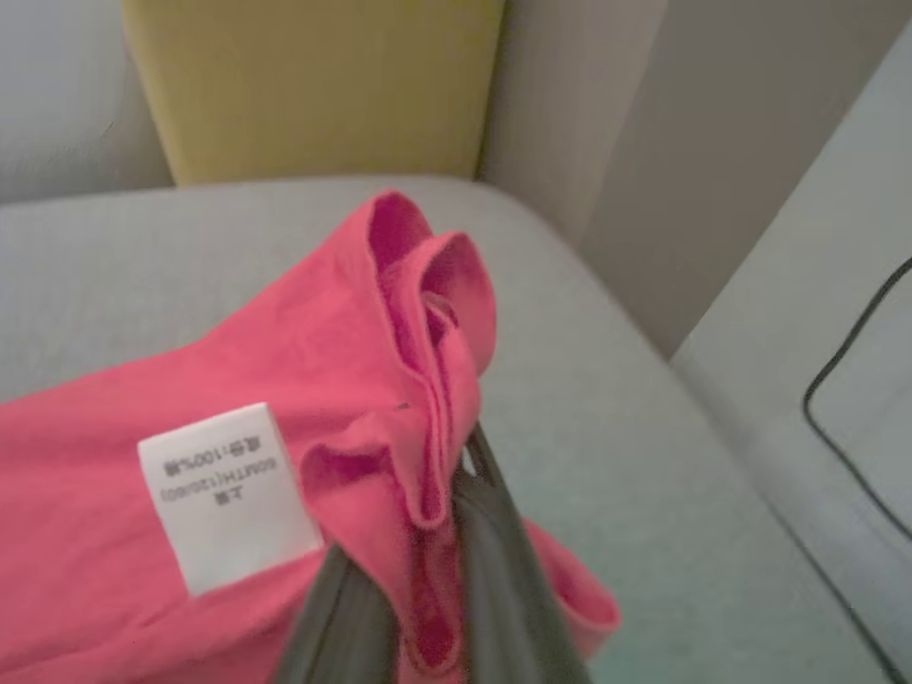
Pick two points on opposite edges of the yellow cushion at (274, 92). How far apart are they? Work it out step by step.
Actual span ≈ 29.8 cm
Opposite edges: (145, 92), (487, 92)
Span in pixels = 487 - 145 = 342 px
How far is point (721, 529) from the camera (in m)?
0.201
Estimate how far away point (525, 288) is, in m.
0.297
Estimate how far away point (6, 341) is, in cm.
21.9
